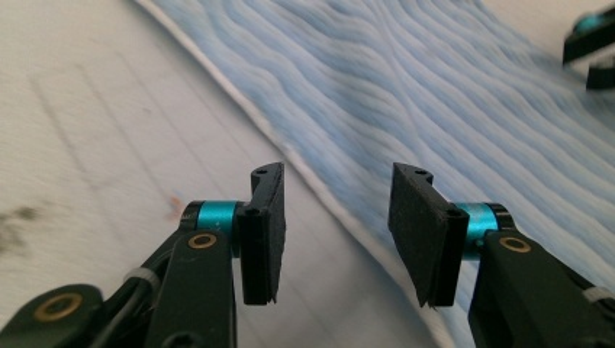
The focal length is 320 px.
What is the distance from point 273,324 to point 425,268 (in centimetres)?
5.8

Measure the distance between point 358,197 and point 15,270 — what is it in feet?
0.42

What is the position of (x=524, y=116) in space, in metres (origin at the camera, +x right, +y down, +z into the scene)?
(0.142, -0.038, 0.205)

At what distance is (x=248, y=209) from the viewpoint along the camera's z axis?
7.2 cm

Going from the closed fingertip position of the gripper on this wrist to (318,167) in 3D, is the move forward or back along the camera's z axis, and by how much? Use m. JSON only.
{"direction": "forward", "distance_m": 0.035}

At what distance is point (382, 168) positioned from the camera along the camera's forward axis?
0.509 feet

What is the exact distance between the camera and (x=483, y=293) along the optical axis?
0.07 meters

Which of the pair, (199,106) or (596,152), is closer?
(199,106)

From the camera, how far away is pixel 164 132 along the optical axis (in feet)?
0.47

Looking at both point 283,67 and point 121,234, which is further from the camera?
point 283,67

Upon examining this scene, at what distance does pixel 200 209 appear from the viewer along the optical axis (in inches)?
3.09

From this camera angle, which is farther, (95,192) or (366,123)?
(366,123)

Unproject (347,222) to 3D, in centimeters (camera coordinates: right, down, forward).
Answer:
(1.7, 2.1, 13.5)

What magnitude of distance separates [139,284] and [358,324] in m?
0.08

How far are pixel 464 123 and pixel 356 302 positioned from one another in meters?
0.13

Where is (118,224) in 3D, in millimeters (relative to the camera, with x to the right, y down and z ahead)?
(-70, 19, 116)

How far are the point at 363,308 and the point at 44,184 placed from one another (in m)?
0.13

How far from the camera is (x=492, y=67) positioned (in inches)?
9.07

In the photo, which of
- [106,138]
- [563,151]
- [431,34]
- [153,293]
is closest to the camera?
[153,293]

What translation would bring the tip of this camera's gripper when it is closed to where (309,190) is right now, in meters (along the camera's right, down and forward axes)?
(-0.009, 0.000, 0.027)

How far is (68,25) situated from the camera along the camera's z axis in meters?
0.17

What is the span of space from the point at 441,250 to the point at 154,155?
118 mm

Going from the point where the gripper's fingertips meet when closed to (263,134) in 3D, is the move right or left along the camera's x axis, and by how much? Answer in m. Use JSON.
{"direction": "left", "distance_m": 0.031}

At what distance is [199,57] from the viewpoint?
175 mm

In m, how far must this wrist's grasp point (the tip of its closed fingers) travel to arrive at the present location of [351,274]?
0.03

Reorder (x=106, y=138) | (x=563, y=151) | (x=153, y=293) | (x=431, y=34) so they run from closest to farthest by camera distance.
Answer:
(x=153, y=293)
(x=106, y=138)
(x=563, y=151)
(x=431, y=34)

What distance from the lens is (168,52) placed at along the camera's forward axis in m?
0.17
